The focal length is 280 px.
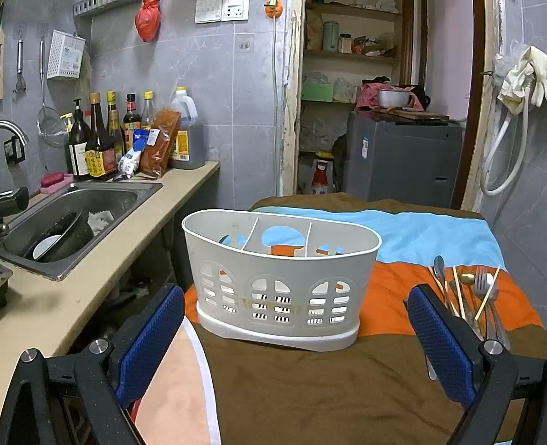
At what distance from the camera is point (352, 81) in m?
1.921

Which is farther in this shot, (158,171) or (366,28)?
(366,28)

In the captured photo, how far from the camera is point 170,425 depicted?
19.3 centimetres

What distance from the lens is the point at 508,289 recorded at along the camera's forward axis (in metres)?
0.332

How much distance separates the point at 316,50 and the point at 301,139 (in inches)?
27.42

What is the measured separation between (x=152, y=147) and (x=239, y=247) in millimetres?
614

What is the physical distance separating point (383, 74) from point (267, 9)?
156.3cm

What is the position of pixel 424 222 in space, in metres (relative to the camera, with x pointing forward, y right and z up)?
(0.491, 0.289, -0.003)

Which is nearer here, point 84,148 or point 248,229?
point 248,229

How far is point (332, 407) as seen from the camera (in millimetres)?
216

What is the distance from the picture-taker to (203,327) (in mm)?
312

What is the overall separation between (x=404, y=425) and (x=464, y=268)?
309 mm

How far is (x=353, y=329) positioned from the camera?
0.285 meters

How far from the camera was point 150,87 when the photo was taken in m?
0.812

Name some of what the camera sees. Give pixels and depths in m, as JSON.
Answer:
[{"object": "steel sink", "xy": [125, 198], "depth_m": 0.703}, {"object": "white slotted plastic caddy", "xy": [281, 280], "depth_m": 0.242}]

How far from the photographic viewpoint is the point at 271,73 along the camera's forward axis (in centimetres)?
77.3

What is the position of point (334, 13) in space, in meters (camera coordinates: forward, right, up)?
(1.695, 0.436, 1.591)

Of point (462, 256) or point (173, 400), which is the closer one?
point (173, 400)
